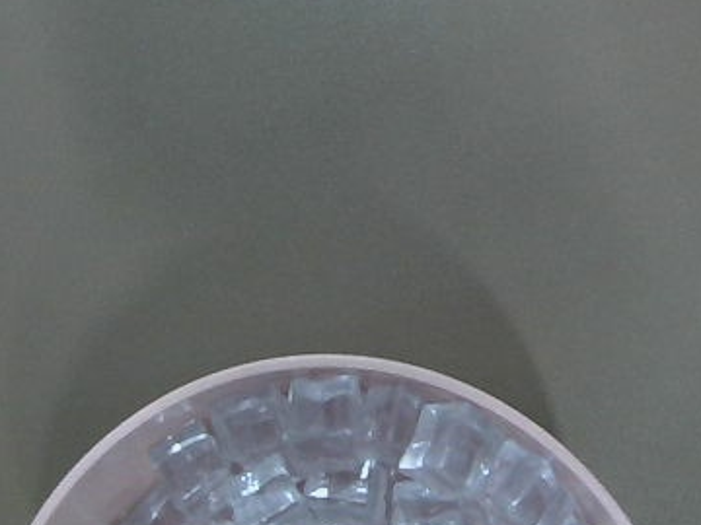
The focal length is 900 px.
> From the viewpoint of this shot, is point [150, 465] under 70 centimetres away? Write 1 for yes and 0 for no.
1
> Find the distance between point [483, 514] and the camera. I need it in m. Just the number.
0.287
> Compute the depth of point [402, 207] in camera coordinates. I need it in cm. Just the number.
35.5
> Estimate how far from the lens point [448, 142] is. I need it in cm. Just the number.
35.3
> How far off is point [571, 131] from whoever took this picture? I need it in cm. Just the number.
34.9
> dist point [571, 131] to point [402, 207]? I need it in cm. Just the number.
7.3
